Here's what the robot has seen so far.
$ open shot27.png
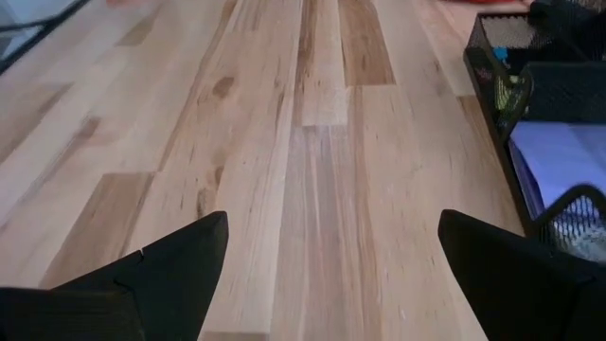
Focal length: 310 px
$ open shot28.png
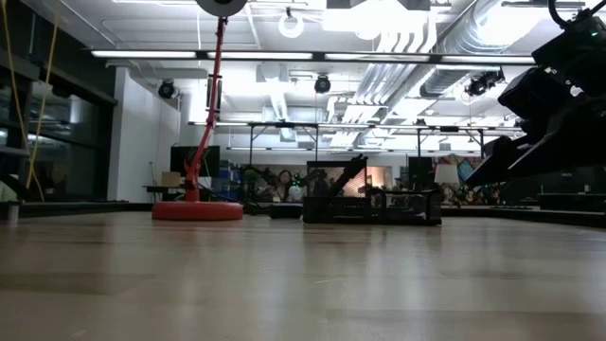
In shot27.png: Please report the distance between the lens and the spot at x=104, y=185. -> approximately 21.2 cm
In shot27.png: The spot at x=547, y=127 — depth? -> approximately 19.8 cm
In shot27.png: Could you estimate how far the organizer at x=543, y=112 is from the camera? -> approximately 19.6 cm
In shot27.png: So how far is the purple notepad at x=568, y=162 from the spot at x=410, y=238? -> approximately 10.4 cm
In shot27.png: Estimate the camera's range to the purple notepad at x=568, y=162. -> approximately 17.8 cm
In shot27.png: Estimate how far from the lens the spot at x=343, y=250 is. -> approximately 16.9 cm
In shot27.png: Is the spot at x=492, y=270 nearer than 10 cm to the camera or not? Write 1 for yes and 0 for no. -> 1
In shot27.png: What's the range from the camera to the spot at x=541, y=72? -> approximately 17.6 cm
